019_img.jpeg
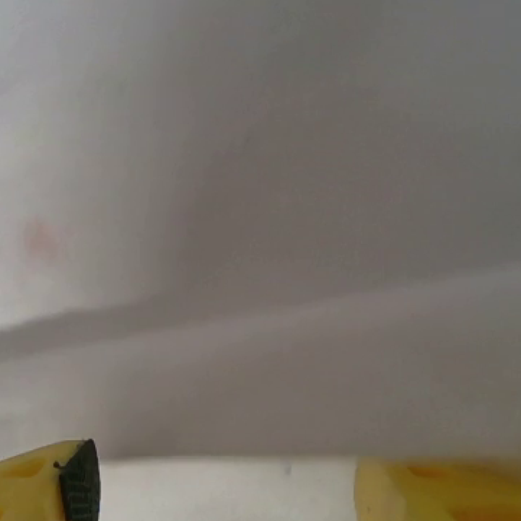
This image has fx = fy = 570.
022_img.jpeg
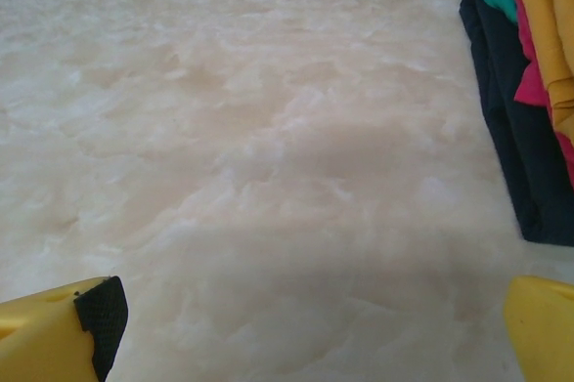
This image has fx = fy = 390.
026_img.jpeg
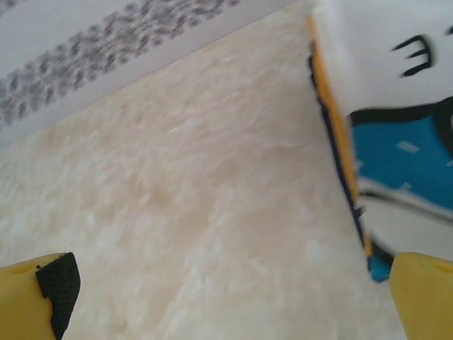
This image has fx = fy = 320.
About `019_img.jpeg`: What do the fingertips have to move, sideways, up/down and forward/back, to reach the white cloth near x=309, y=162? 0.013 m to the right, then 0.047 m up, then 0.018 m forward
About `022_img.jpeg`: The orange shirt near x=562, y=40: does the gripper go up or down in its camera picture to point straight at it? Up
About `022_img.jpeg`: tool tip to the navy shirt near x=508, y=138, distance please Around 0.164 m
